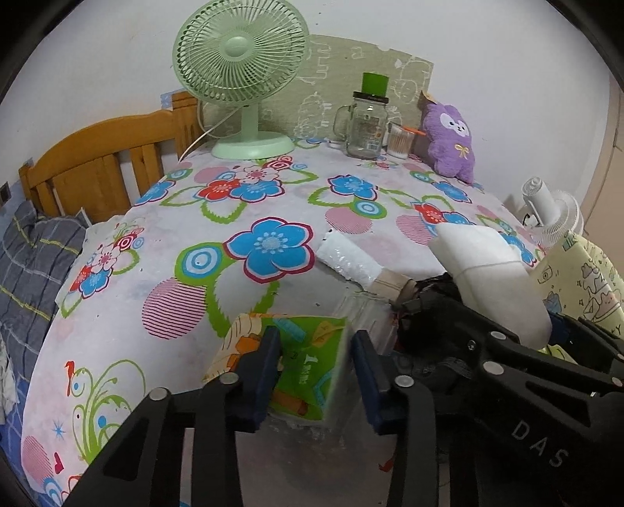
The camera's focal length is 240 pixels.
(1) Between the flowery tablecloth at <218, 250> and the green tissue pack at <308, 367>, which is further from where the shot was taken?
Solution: flowery tablecloth
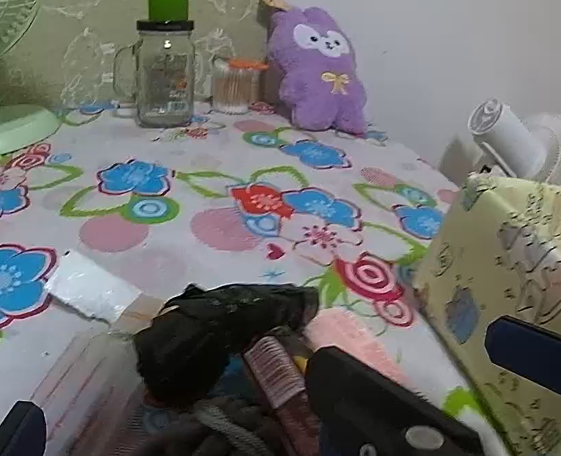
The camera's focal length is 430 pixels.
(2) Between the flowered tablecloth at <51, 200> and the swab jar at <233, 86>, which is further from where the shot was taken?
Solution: swab jar
